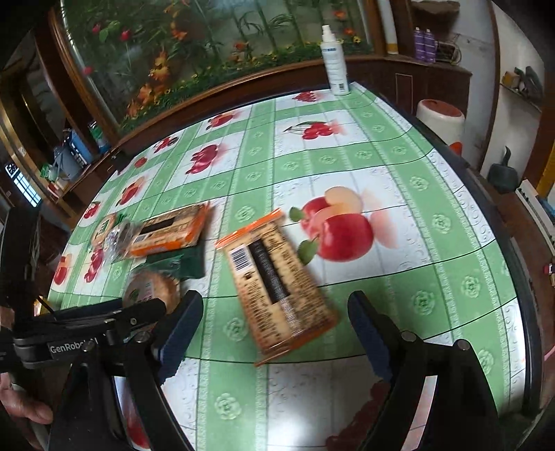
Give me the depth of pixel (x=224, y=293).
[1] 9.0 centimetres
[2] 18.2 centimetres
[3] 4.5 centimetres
[2] 18.2 centimetres
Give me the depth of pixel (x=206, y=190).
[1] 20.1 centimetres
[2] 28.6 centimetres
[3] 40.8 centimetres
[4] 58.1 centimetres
[2] 28.6 centimetres
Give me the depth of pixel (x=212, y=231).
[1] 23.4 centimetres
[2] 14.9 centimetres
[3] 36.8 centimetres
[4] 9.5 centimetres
[1] 23.4 centimetres
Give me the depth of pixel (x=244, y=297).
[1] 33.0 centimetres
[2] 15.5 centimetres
[2] 15.5 centimetres
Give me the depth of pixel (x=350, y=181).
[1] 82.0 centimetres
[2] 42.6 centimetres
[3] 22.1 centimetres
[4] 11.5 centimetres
[3] 22.1 centimetres
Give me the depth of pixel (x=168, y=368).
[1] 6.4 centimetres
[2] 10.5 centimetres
[1] 6.4 centimetres
